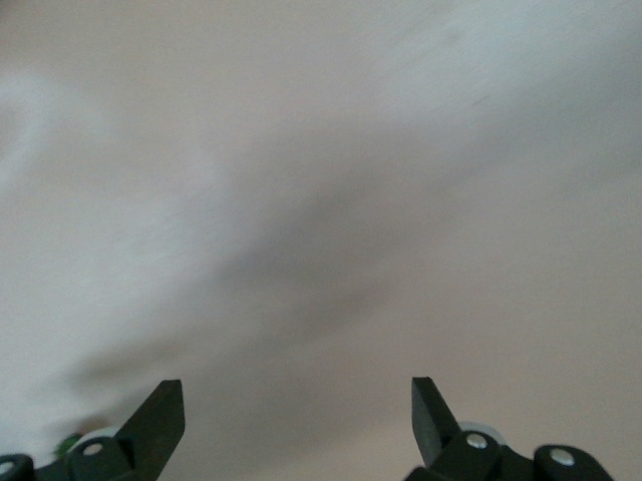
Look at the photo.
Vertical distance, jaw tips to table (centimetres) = 17.4
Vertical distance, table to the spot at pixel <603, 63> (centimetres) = 0.0
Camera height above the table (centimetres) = 30.5
